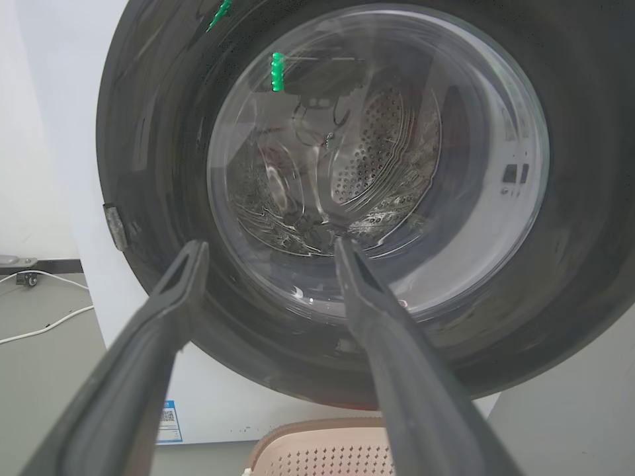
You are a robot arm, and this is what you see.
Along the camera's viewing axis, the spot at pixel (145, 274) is 32.3 centimeters out.
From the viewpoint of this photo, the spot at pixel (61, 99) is 26.5 centimeters away.
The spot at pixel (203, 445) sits 55.0 centimeters from the camera.
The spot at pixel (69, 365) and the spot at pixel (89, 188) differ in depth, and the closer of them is the spot at pixel (89, 188).
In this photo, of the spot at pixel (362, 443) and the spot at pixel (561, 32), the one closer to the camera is the spot at pixel (561, 32).
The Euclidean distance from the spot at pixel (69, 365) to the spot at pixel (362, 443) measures 65.3 centimeters.
